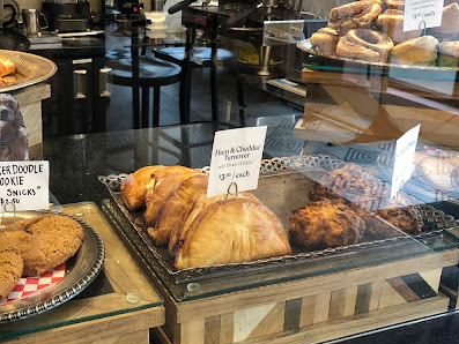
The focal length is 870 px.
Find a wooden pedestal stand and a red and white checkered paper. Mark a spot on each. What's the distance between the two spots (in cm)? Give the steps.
Wooden pedestal stand: pixel (294, 309), depth ≈ 100.1 cm
Red and white checkered paper: pixel (17, 291), depth ≈ 90.7 cm
Offset in the image plane ≈ 30.7 cm
Depth offset = 100.1 - 90.7 = 9.4 cm
Straight-line distance = √(offset in the image plane² + depth offset²) = √(30.7² + 9.4²) = 32.1 cm
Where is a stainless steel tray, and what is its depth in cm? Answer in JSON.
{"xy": [282, 203], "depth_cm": 112.7}
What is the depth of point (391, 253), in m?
1.029
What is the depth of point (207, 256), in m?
0.958
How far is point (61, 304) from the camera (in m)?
0.895
